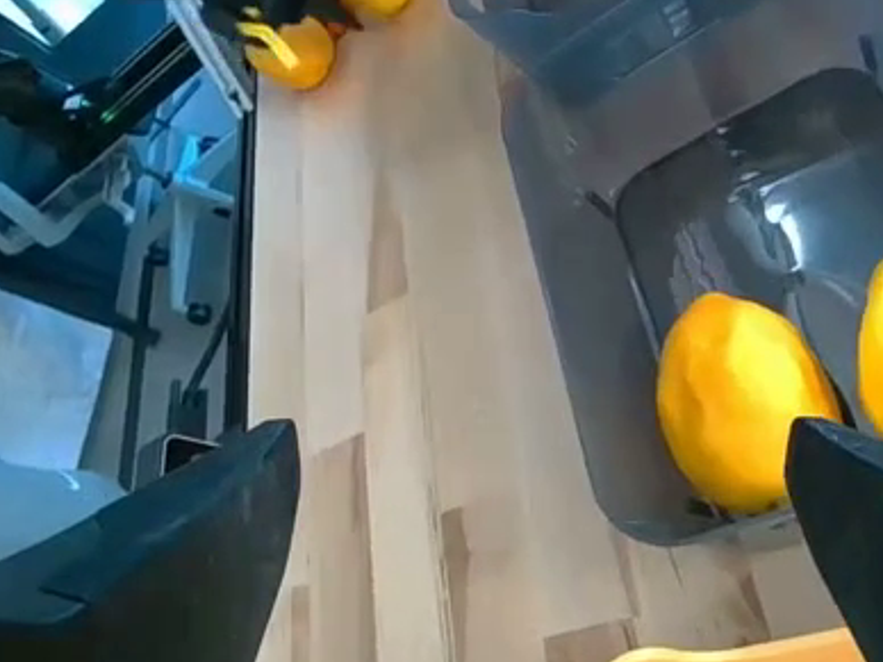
left/right shift for the yellow lemon seen at (743, 381):
right: 0.069 m
tool tip to the yellow lemon seen at (743, 381) along axis:
0.114 m
